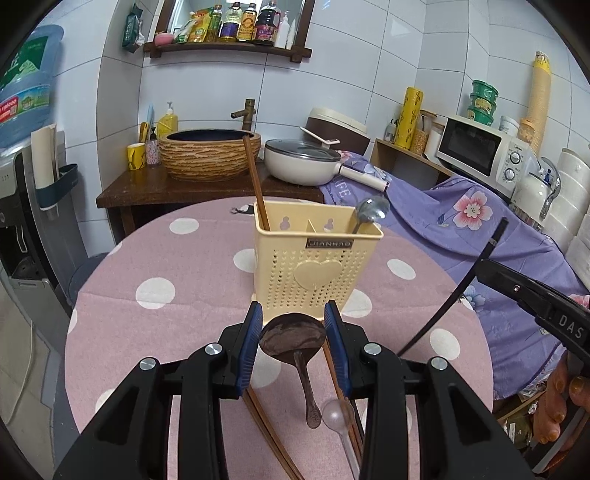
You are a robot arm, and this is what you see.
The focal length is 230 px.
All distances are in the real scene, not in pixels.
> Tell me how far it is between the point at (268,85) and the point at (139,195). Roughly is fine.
76 centimetres.
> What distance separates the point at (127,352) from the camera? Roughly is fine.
21 centimetres.
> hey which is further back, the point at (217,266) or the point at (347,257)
The point at (217,266).
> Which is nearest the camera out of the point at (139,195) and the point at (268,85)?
The point at (139,195).
